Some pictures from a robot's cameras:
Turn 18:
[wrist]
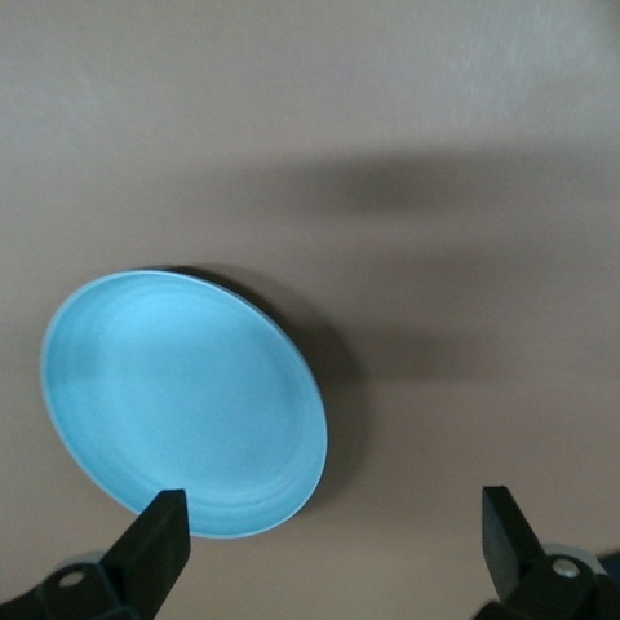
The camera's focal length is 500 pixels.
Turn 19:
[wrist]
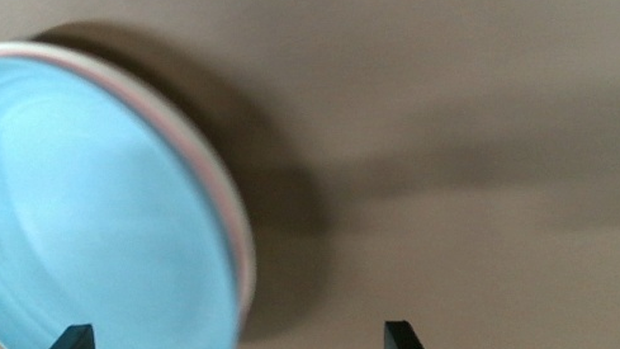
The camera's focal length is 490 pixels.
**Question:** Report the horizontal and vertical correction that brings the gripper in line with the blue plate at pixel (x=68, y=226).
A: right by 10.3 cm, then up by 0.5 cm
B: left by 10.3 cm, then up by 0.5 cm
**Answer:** B: left by 10.3 cm, then up by 0.5 cm

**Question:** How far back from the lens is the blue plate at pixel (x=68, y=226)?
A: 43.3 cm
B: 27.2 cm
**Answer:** B: 27.2 cm

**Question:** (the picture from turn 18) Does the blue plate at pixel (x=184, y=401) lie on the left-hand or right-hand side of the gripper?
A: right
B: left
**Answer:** B: left

